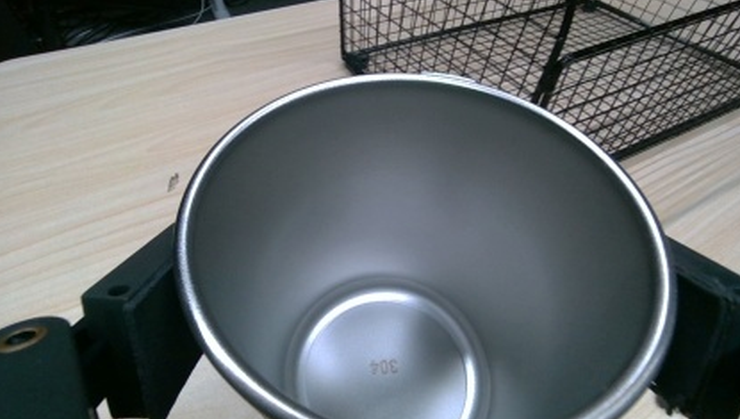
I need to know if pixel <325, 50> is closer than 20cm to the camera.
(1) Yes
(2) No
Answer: 2
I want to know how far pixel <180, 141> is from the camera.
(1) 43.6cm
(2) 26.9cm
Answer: 2
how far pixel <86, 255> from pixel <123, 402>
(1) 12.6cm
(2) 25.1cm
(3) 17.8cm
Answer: 3
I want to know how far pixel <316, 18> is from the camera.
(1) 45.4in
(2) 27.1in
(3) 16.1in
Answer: 3
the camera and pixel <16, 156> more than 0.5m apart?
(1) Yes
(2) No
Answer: 2
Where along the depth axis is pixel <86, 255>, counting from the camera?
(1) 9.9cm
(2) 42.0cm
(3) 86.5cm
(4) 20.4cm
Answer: 4
